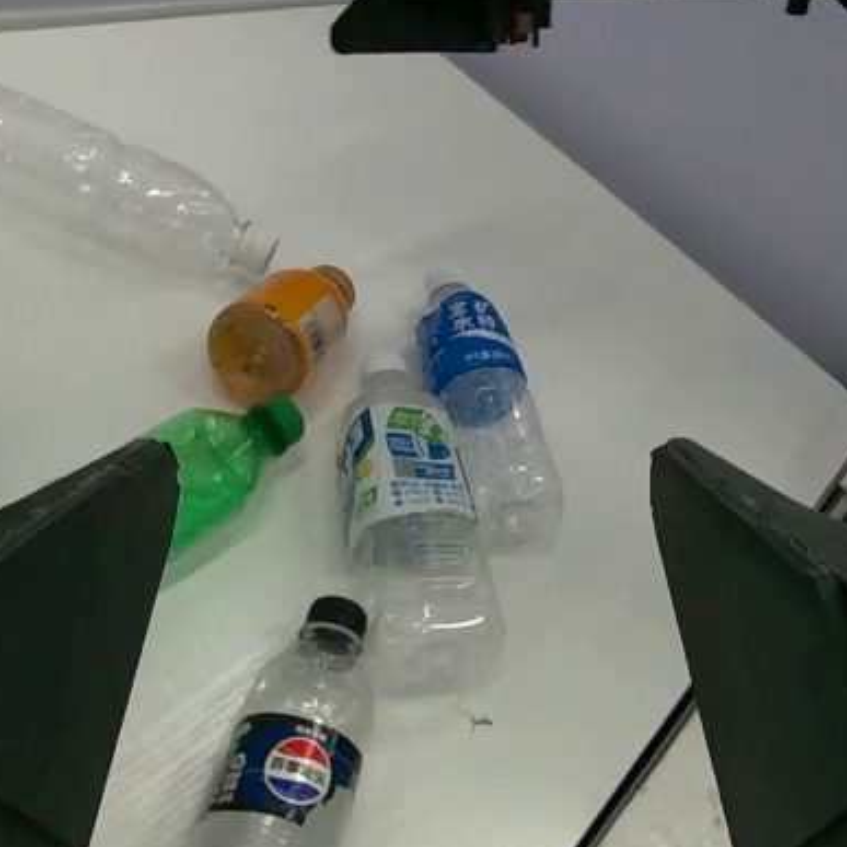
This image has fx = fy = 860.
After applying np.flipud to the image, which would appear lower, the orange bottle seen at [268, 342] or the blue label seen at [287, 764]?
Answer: the orange bottle
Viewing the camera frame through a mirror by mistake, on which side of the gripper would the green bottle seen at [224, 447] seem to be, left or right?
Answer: right
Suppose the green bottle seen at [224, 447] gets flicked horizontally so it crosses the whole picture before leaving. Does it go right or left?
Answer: right
